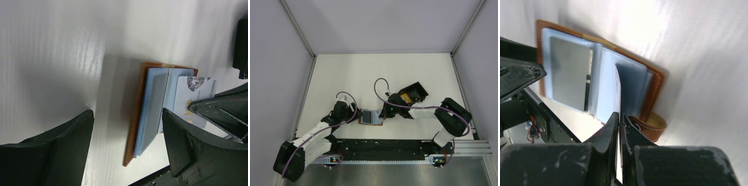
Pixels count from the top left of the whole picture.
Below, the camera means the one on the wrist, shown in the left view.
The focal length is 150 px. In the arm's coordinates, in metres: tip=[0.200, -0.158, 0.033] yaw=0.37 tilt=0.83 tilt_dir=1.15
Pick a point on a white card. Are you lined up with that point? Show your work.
White card: pixel (193, 95)
Where the gripper would land if lowered vertically: (114, 105)
Gap right in the picture ≈ 0.114 m
Gap up in the picture ≈ -0.005 m (measured parallel to the ground, though from here the point appears above the landing spot)
Picture right, in the arm's axes = (cos(yaw), sin(yaw)) = (cos(0.37), sin(0.37)) = (0.932, 0.362)
Picture up, in the arm's axes = (-sin(yaw), cos(yaw)) = (-0.362, 0.932)
Move = gap right × picture right + gap up × picture up = 0.114 × (0.932, 0.362) + (-0.005) × (-0.362, 0.932) = (0.108, 0.037) m
Target = tip + move = (0.200, -0.158) + (0.108, 0.037) = (0.308, -0.121) m
Length of the move = √(0.108² + 0.037²) = 0.114 m
Lined up (within 0.02 m)? 0.114 ≥ 0.02, so no
